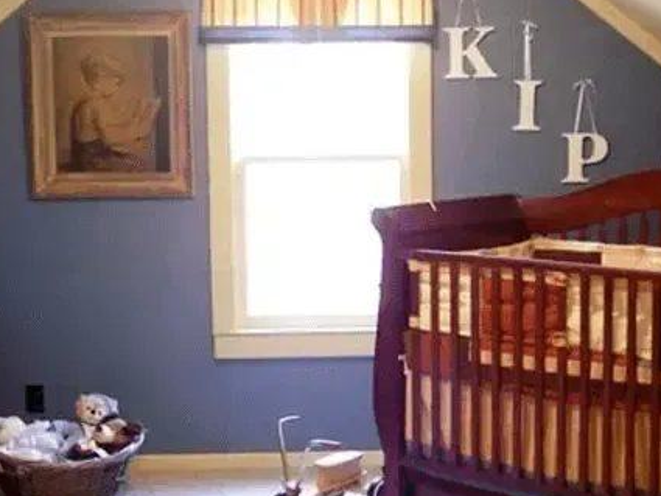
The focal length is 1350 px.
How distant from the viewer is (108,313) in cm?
472

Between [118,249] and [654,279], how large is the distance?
202 cm

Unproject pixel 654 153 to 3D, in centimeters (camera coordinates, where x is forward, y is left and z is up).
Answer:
(465, -111, 33)

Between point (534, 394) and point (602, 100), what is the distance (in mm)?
1380

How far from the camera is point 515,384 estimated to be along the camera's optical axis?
12.2 ft

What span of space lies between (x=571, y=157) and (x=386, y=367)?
115cm

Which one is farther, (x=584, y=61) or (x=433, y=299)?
(x=584, y=61)

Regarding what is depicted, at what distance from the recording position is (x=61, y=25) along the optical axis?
181 inches

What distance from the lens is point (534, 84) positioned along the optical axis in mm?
4642

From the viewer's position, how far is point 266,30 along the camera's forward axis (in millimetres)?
4574

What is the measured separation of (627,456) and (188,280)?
5.97 feet

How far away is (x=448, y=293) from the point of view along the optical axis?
386 centimetres

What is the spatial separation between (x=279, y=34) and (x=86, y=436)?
4.88ft

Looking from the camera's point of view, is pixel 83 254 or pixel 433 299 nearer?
pixel 433 299

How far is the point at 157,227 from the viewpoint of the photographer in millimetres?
4693

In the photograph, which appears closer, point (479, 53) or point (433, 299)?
point (433, 299)

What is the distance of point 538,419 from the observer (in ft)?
12.0

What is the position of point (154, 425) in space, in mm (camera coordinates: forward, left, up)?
(4756, 624, -629)

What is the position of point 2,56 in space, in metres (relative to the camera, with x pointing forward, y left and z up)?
(4.64, 1.12, 0.65)

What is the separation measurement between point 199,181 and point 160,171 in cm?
14

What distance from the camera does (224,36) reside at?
4.59 metres
